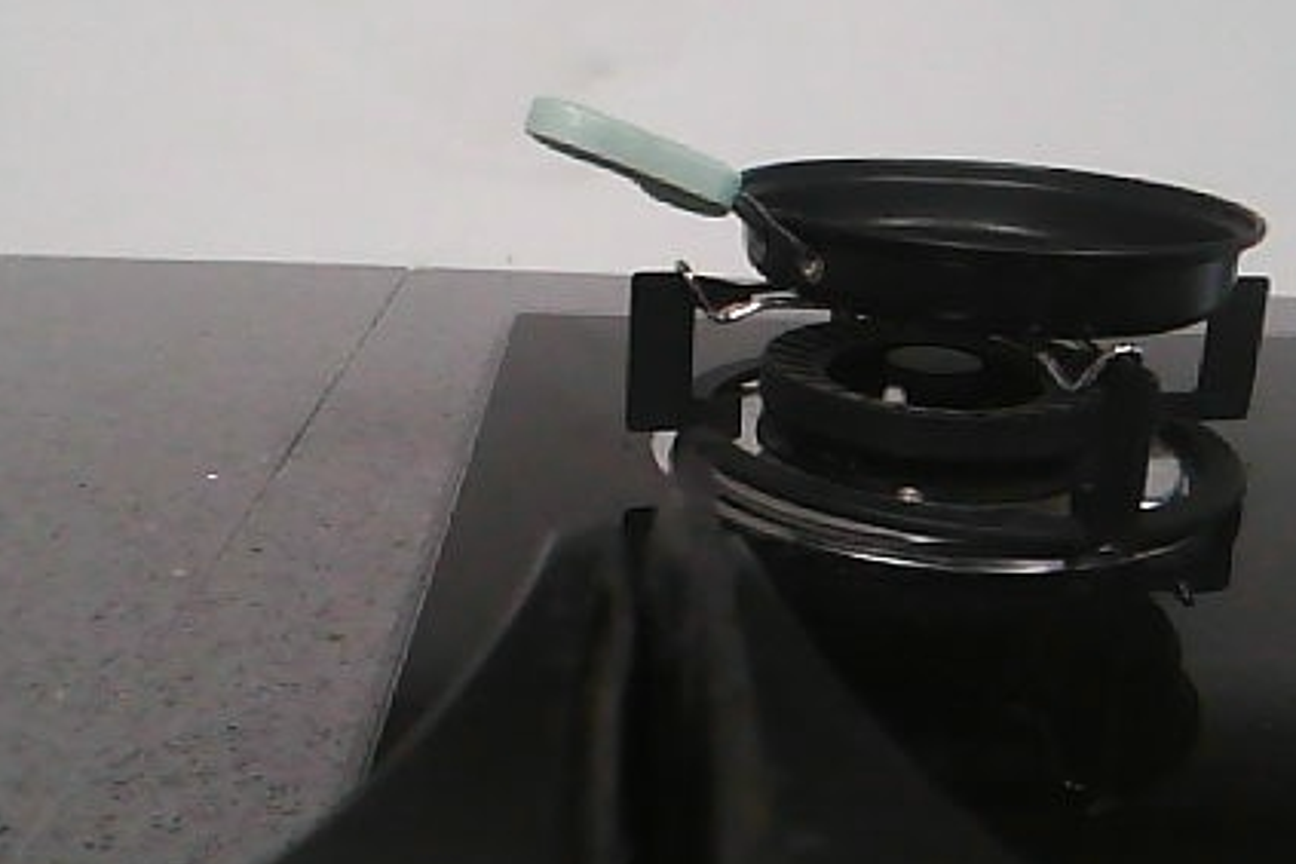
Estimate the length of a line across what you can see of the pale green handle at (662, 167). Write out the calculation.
Real size ≈ 6.4 cm
Edges: (531, 113), (735, 198)
Apparent size = √((735 − 531)² + (198 − 113)²) = 221 px
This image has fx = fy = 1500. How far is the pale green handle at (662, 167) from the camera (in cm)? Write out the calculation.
Distance from the camera = focal length × real size / apparent size = 1500 × 6.4 / 221 = 43.4 cm
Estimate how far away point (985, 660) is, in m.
0.361
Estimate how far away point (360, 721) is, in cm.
33.1
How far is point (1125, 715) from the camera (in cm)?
33.9
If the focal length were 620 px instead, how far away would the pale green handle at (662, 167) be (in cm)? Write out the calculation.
Distance from the camera = focal length × real size / apparent size = 620 × 6.4 / 221 = 18.0 cm
